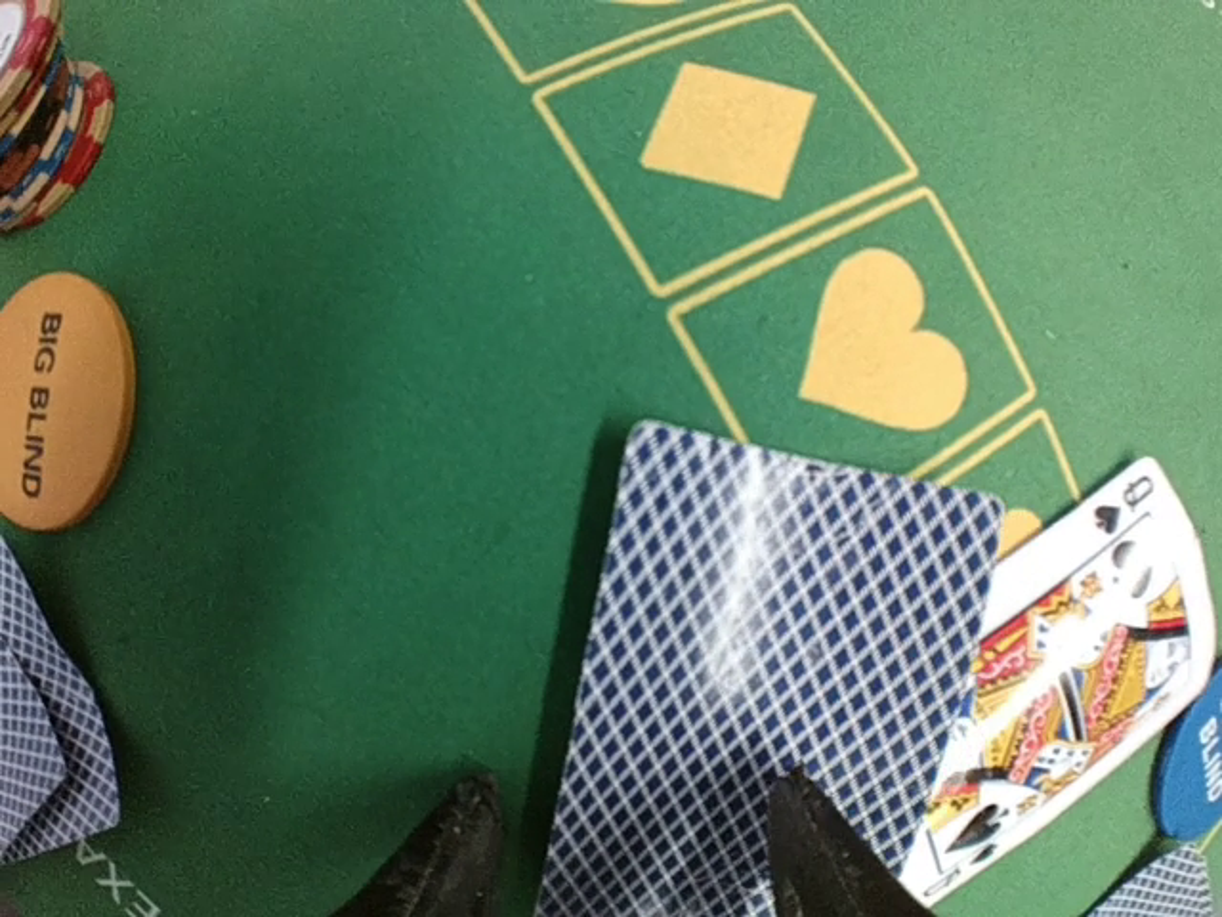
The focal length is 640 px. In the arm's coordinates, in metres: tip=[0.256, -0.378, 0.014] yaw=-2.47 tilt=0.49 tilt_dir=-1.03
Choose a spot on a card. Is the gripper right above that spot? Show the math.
Card: pixel (1096, 648)
Where the gripper would land: (635, 806)
Gap right in the picture ≈ 0.087 m
Gap up in the picture ≈ 0.019 m
Picture right, in the arm's axes = (cos(yaw), sin(yaw)) = (cos(-2.47), sin(-2.47)) = (-0.783, -0.622)
Picture up, in the arm's axes = (-sin(yaw), cos(yaw)) = (0.622, -0.783)
Move = gap right × picture right + gap up × picture up = 0.087 × (-0.783, -0.622) + 0.019 × (0.622, -0.783) = (-0.056, -0.069) m
New position = tip + move = (0.256, -0.378) + (-0.056, -0.069) = (0.200, -0.447) m
Distance to move = √((-0.056)² + (-0.069)²) = 0.089 m
Lined up (within 0.02 m)? 0.089 ≥ 0.02, so no
